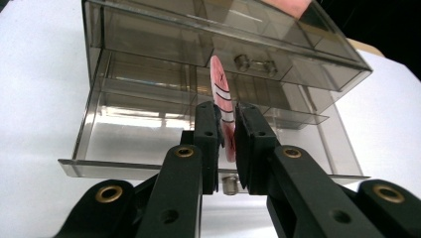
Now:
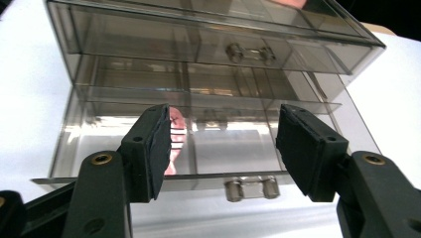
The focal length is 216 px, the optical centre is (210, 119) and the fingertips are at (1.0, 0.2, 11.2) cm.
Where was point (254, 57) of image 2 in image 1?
[259, 68]
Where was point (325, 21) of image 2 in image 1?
[322, 40]
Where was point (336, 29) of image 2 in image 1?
[331, 50]
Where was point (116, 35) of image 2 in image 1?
[137, 35]
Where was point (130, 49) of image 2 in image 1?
[146, 48]
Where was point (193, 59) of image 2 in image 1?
[203, 63]
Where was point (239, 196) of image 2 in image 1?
[234, 190]
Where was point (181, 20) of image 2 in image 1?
[198, 29]
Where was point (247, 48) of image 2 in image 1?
[254, 59]
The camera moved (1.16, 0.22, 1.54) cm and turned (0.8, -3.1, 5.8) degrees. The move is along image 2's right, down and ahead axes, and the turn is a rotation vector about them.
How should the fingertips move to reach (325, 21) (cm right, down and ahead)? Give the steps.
Same point in image 1: (322, 40)
Lens distortion: small
With the camera's turn undone = (322, 40) rotated by (-0.8, 3.1, -5.8) degrees = (328, 29)
Shift in y = 29 - 21 = 8 px, too small to triangulate
Depth ≈ 21.7 cm
Right of the camera = (x - centre x) × depth / focal length = (325 - 210) × 21.7 / 216 = 11.6 cm
Down from the camera = (y - centre y) × depth / focal length = (21 - 119) × 21.7 / 216 = -9.8 cm
Offset = (right, down, depth) - fingertips = (11.6, -9.8, 21.7) - (1.0, 0.2, 11.2) = (10.6, -10.0, 10.5) cm
Between the fingers? no
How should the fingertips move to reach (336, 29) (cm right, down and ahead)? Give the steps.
Same point in image 1: (331, 50)
Lens distortion: small
With the camera's turn undone = (331, 50) rotated by (-0.8, 3.1, -5.8) degrees = (338, 38)
Shift in y = 38 - 29 = 9 px, too small to triangulate
Depth ≈ 20.4 cm
Right of the camera = (x - centre x) × depth / focal length = (336 - 210) × 20.4 / 216 = 11.9 cm
Down from the camera = (y - centre y) × depth / focal length = (29 - 119) × 20.4 / 216 = -8.5 cm
Offset = (right, down, depth) - fingertips = (11.9, -8.5, 20.4) - (1.0, 0.2, 11.2) = (10.9, -8.7, 9.2) cm
Between the fingers? no
